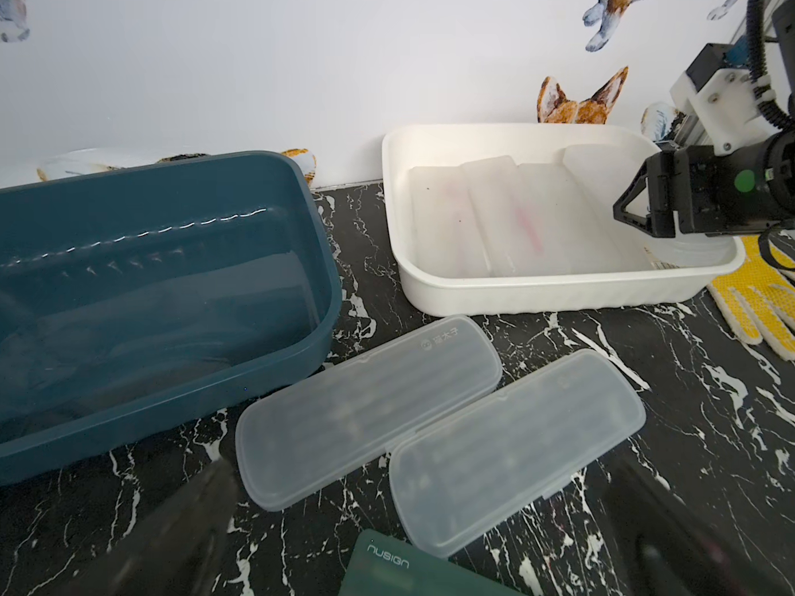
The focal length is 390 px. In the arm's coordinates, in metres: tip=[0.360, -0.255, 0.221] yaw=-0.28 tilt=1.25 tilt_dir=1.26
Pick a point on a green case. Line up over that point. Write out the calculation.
Green case: at (397, 580)
Spot straight below the gripper: (392, 589)
Error right in the picture ~ 0.003 m
Error up in the picture ~ 0.004 m
Picture right, in the arm's axes = (cos(yaw), sin(yaw)) = (cos(-0.28), sin(-0.28)) = (0.961, -0.276)
Picture up, in the arm's axes = (-sin(yaw), cos(yaw)) = (0.276, 0.961)
Move = error right * picture right + error up * picture up = 0.003 * (0.961, -0.276) + 0.004 * (0.276, 0.961) = (0.004, 0.003) m
Goal = tip + move = (0.360, -0.255) + (0.004, 0.003) = (0.364, -0.252) m
Distance to move = sqrt(0.004**2 + 0.003**2) = 0.005 m
Lined up already (within 0.02 m)? 0.005 < 0.02, so yes
